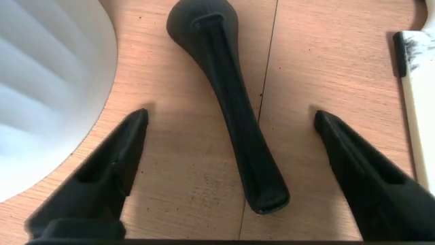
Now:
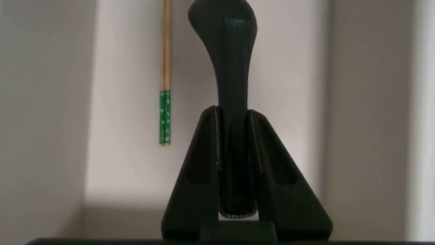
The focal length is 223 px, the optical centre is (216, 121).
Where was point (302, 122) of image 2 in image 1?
out of view
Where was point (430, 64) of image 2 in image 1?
out of view
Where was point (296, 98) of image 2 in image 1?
out of view
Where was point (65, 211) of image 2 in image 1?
out of view
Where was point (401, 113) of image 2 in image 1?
out of view
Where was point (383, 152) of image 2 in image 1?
out of view
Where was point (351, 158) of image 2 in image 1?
out of view
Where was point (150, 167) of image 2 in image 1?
out of view
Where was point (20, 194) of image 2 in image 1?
out of view
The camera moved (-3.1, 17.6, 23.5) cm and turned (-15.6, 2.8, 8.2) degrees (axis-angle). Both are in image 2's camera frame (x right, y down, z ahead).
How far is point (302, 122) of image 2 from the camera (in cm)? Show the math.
Match in image 1: out of view, so can't triangulate
Depth by eye: about 31.3 cm
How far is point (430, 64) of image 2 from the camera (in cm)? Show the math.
Match in image 1: out of view, so can't triangulate
Depth by eye: about 17.1 cm
